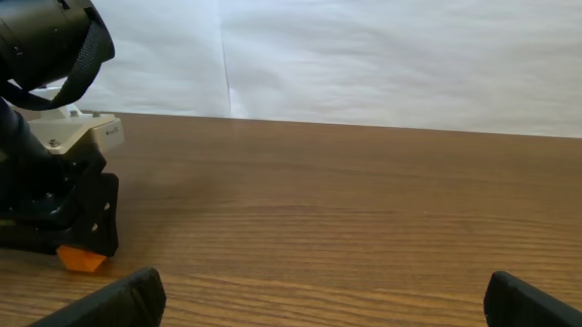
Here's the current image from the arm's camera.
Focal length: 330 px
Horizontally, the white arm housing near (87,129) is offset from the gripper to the left.
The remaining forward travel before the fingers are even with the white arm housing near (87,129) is 192 millimetres.
